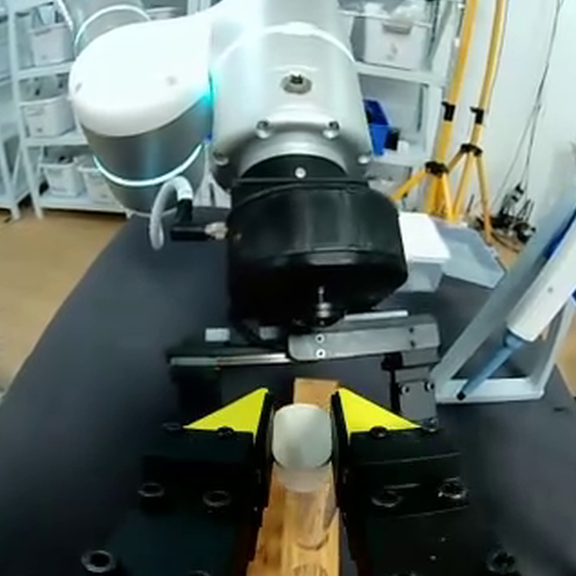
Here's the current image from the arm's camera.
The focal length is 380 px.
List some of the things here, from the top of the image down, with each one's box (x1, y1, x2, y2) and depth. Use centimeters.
1. white plastic box: [360, 13, 431, 71]; 142.8 cm
2. white plastic box: [31, 24, 72, 67]; 150.2 cm
3. white plastic box: [20, 96, 74, 139]; 168.1 cm
4. white plastic box: [40, 154, 83, 197]; 195.9 cm
5. white plastic box: [80, 158, 121, 210]; 191.5 cm
6. white plastic box: [398, 212, 451, 292]; 52.2 cm

